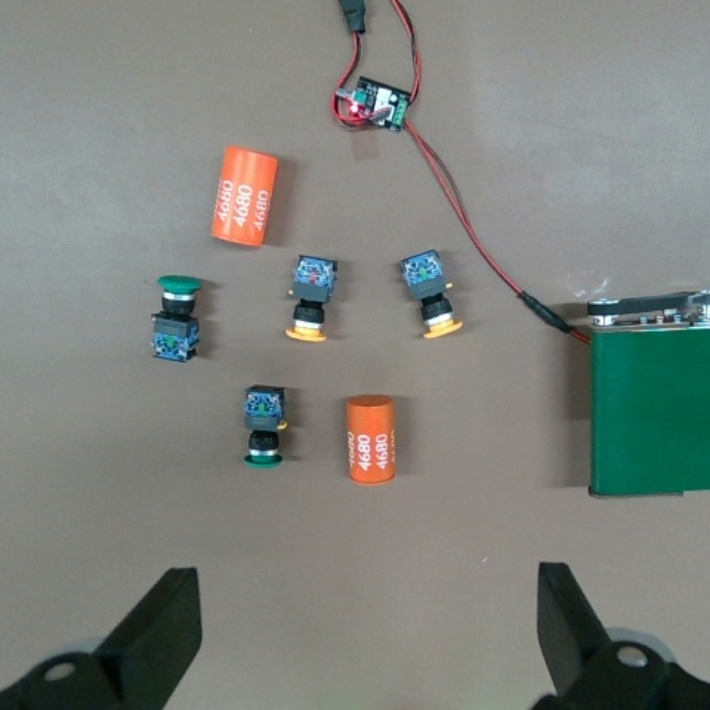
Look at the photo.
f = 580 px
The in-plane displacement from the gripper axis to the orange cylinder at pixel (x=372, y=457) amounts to 2.5 cm left and 6.2 cm down.
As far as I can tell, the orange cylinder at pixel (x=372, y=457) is 54.5 cm from the camera.
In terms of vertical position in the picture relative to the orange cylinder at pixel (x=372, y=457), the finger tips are further down.
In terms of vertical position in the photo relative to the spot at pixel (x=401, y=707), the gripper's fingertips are further up.
